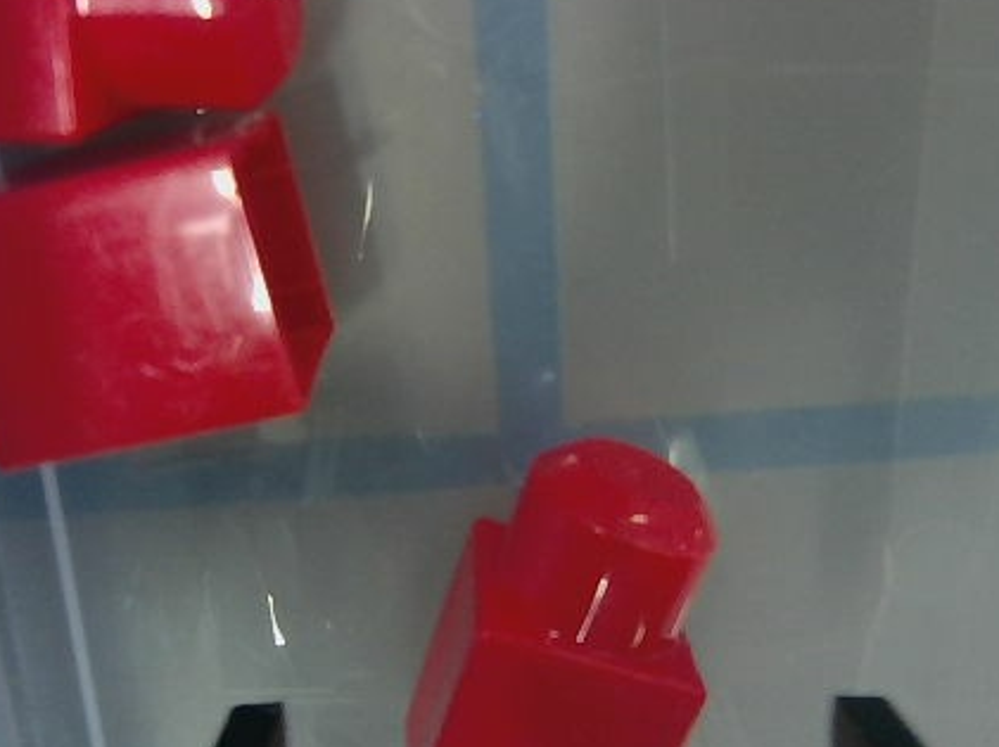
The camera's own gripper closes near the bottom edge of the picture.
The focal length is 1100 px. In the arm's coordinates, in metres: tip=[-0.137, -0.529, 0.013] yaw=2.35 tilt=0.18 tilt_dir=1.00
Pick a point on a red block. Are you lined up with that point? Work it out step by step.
Red block: at (122, 302)
Spot straight below the gripper: (554, 742)
Gap right in the image ≈ -0.050 m
Gap up in the image ≈ 0.072 m
Image right, in the arm's axes = (cos(yaw), sin(yaw)) = (cos(2.35), sin(2.35)) = (-0.703, 0.711)
Image up, in the arm's axes = (-sin(yaw), cos(yaw)) = (-0.711, -0.703)
Move = gap right * image right + gap up * image up = -0.050 * (-0.703, 0.711) + 0.072 * (-0.711, -0.703) = (-0.016, -0.086) m
Target = tip + move = (-0.137, -0.529) + (-0.016, -0.086) = (-0.153, -0.615) m
Length of the move = sqrt((-0.016)^2 + (-0.086)^2) = 0.087 m
Lined up (within 0.02 m)? 0.087 >= 0.02, so no
